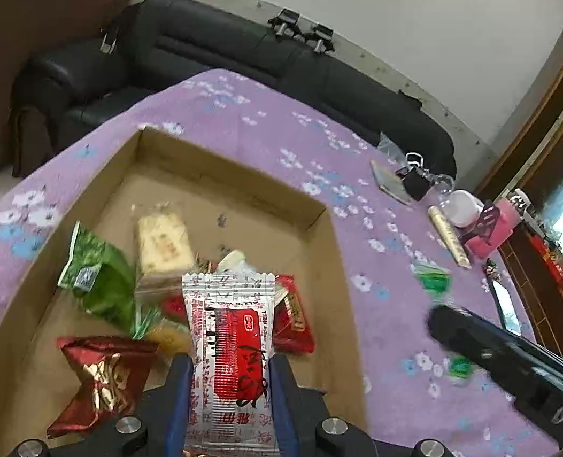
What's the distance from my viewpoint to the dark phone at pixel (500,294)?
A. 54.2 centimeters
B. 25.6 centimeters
A. 54.2 centimeters
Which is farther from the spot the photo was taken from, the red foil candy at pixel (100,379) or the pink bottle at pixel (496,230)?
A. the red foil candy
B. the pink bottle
B. the pink bottle
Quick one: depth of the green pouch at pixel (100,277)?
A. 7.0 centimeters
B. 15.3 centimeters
B. 15.3 centimeters
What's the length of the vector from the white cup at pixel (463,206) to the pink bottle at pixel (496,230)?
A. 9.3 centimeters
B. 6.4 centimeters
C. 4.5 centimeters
A. 9.3 centimeters
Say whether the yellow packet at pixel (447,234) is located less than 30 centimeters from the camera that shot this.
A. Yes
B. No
B. No
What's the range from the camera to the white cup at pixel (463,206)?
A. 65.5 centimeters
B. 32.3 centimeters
A. 65.5 centimeters
